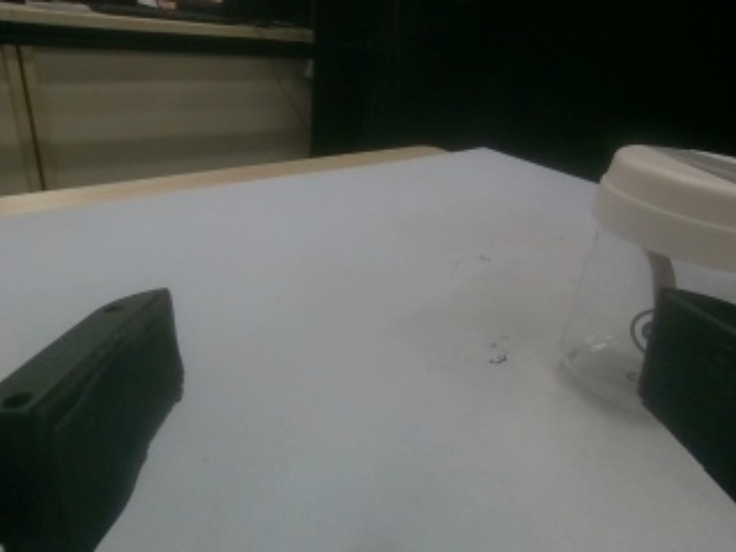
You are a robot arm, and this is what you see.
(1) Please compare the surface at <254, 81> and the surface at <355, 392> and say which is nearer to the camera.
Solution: the surface at <355, 392>
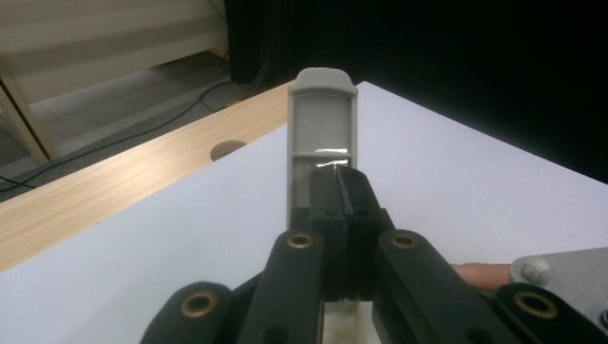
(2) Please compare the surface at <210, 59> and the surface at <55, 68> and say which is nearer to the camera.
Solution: the surface at <55, 68>
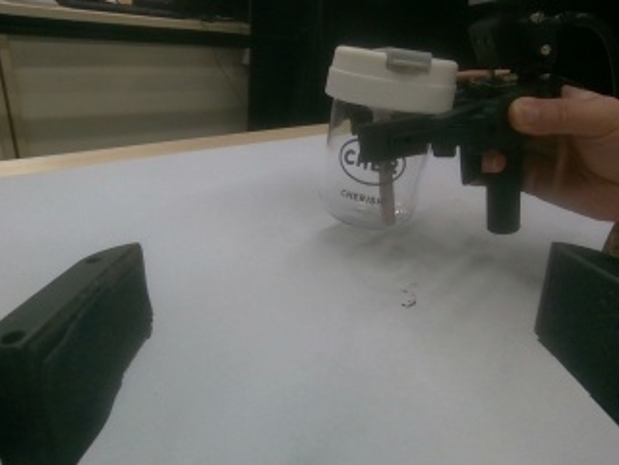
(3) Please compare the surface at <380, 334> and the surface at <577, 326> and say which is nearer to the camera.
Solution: the surface at <577, 326>
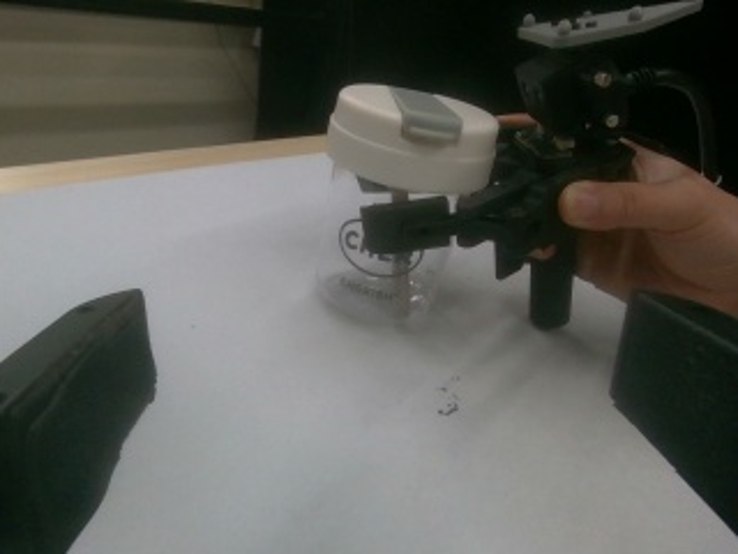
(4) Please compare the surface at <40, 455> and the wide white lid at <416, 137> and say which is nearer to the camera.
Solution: the surface at <40, 455>
